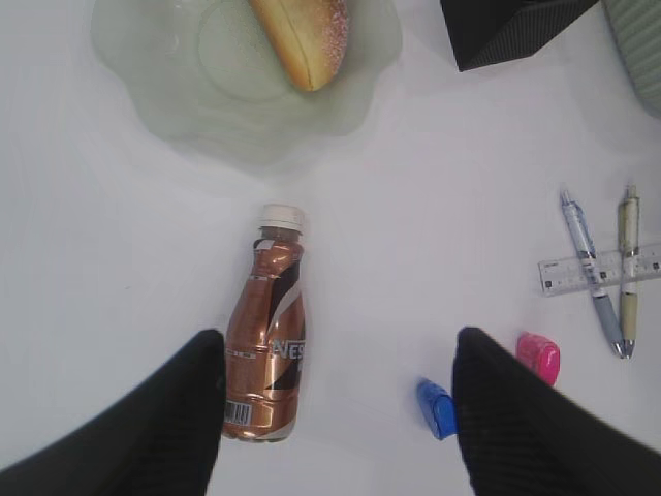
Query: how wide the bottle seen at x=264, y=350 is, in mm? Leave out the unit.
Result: 52
